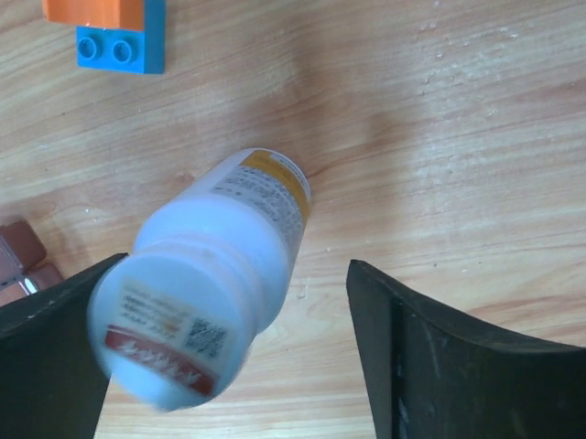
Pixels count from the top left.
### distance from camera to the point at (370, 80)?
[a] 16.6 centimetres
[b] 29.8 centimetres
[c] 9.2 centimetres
[a]

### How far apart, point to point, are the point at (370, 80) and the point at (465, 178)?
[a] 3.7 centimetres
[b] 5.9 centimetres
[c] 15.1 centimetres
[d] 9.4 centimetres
[b]

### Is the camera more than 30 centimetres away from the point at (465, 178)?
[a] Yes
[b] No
[b]

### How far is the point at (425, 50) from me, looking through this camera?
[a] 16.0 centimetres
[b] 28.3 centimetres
[a]

